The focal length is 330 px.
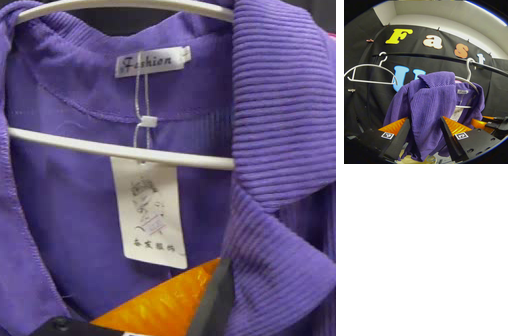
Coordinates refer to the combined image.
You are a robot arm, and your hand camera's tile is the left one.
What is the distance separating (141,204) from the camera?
20.6 cm

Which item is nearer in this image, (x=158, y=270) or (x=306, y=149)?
(x=306, y=149)

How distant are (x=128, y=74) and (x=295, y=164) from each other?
0.125 meters

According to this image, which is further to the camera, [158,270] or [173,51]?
[158,270]

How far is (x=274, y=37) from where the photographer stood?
11.6 centimetres

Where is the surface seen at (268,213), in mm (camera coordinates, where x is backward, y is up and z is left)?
(-120, -21, -38)

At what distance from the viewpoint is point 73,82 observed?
0.207 meters

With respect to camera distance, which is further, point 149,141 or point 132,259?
point 132,259

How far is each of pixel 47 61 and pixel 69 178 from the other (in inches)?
3.68

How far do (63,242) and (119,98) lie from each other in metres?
0.139

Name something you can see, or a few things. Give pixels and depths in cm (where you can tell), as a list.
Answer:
- purple ribbed-knit cardigan [280, 147]: 11.6 cm
- white plastic hanger [121, 1]

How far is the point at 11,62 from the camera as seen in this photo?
0.215 metres

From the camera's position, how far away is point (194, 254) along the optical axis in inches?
7.71

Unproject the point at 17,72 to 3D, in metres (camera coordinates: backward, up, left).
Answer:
(-0.216, 0.071, 0.120)

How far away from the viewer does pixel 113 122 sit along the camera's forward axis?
203 millimetres

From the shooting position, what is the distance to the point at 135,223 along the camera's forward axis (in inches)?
8.33

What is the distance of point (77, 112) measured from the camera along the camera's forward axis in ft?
0.693

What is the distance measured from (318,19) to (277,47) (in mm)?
539
